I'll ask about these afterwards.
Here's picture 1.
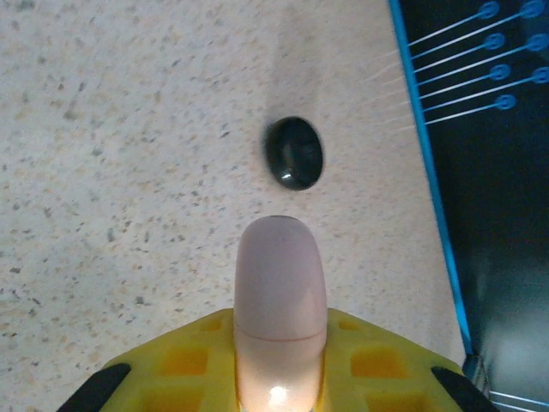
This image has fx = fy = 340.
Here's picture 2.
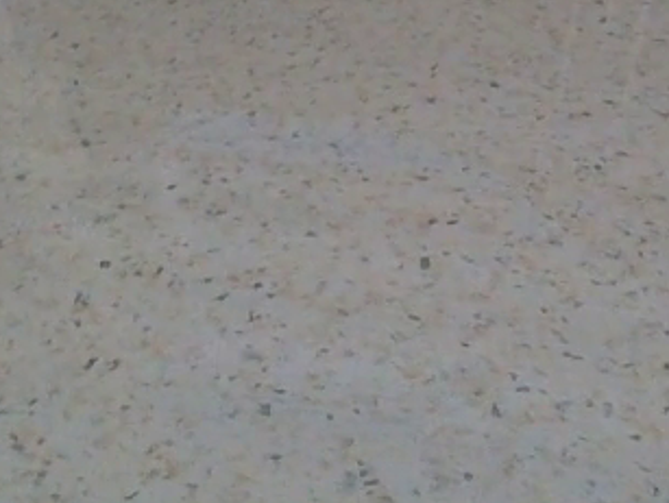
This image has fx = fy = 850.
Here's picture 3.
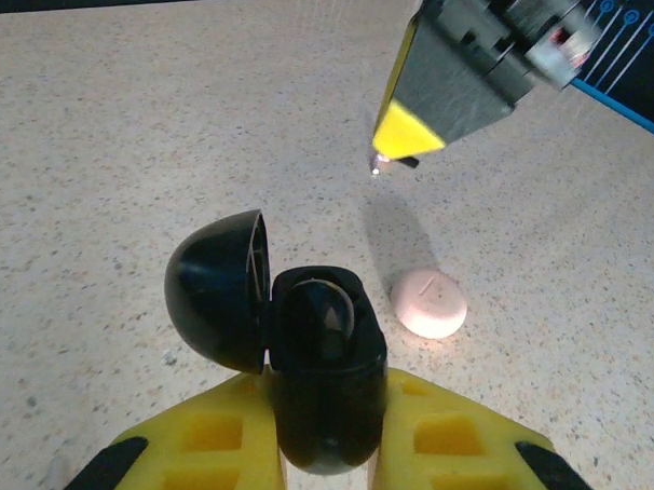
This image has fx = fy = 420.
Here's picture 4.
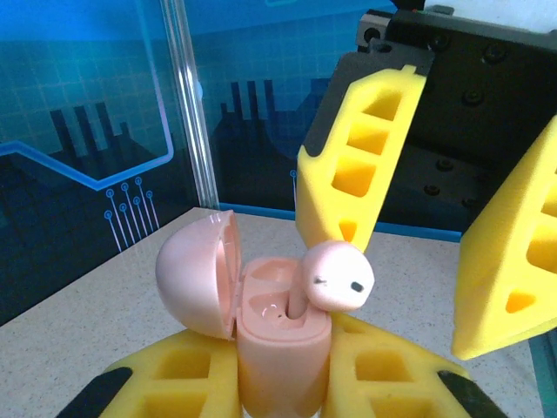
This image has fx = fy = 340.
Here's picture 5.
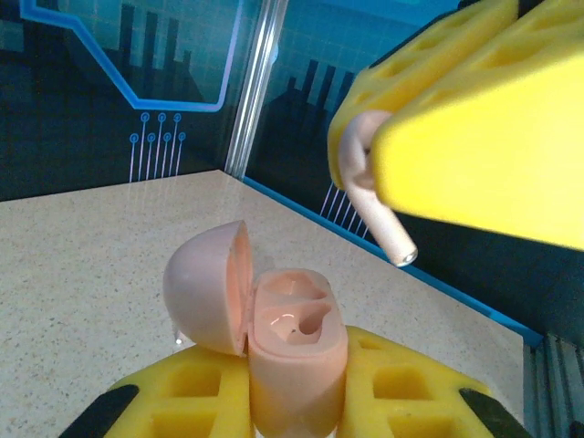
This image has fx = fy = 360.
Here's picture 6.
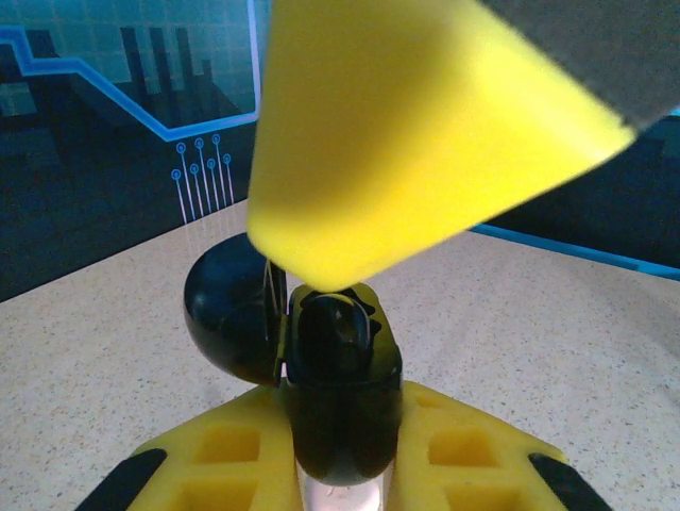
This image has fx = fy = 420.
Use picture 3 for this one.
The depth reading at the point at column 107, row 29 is 43.2cm.
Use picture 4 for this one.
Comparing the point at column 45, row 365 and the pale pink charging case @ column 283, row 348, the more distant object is the point at column 45, row 365.
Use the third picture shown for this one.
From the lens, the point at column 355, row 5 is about 62.6cm away.
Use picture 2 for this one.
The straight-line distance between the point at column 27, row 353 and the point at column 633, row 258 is 18.2cm.
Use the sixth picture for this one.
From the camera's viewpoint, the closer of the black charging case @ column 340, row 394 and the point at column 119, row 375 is the black charging case @ column 340, row 394.
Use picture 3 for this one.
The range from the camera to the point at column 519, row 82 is 18.7cm.
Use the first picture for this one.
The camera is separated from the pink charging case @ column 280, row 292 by 6.6cm.
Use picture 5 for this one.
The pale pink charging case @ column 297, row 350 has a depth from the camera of 6.4cm.
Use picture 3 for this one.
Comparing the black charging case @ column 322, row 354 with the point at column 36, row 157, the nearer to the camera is the black charging case @ column 322, row 354.
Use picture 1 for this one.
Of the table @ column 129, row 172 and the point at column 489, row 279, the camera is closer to the table @ column 129, row 172.
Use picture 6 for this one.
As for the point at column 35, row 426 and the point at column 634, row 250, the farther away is the point at column 634, row 250.
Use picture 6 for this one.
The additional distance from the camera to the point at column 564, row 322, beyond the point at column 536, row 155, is 43.2cm.
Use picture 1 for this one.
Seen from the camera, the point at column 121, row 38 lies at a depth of 15.6cm.
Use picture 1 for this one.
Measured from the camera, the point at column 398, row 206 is 35.7cm away.
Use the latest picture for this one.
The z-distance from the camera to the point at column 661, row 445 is 32.7cm.
